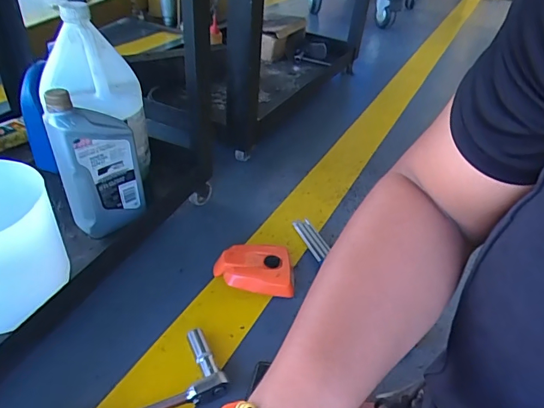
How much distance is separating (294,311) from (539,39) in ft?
1.743

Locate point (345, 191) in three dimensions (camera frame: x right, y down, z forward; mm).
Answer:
(166, -29, 949)

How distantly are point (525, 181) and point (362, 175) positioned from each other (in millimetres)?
743

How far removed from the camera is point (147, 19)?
1838 millimetres

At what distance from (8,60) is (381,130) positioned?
93.9 cm

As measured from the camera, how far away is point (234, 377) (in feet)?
1.854

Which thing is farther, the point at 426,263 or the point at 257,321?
the point at 257,321

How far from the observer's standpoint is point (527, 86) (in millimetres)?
212

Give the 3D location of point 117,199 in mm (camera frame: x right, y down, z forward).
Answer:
(-240, -7, 654)

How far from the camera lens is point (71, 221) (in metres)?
0.689

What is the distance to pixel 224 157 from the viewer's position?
3.086 ft

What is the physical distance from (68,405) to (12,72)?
0.721 m

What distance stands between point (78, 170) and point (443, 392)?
51.8 cm

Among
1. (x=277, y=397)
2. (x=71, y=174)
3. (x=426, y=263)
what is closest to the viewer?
(x=277, y=397)

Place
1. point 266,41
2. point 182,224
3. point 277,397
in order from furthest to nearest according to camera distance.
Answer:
point 266,41, point 182,224, point 277,397

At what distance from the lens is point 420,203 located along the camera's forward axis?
1.012ft

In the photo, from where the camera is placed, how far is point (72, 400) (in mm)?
520

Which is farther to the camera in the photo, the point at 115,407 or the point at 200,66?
the point at 200,66

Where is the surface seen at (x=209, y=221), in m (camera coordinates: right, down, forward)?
(-0.122, 0.035, 0.822)

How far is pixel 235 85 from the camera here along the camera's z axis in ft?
2.683

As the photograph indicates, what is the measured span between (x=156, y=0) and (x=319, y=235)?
7.274ft

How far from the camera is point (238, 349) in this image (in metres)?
0.599

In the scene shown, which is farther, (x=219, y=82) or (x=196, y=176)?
(x=219, y=82)
